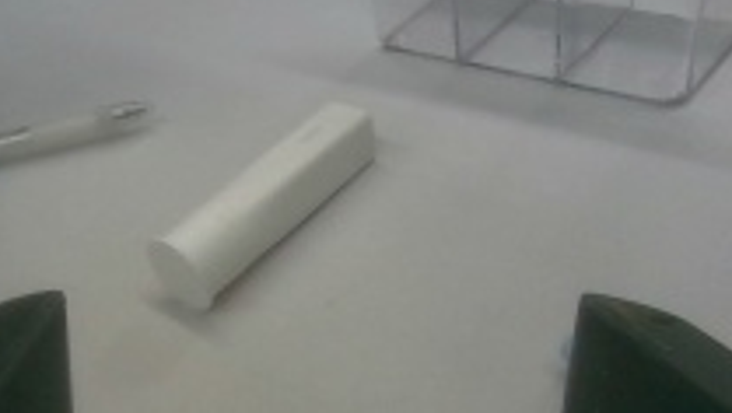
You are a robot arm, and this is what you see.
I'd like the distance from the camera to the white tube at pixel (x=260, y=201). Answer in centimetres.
Approximately 23.6 cm.
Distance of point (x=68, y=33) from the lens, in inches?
The depth is 16.4 in.
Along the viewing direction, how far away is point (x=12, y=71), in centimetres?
Around 39.2 cm.
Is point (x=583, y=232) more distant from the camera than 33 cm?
no
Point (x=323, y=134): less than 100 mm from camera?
no
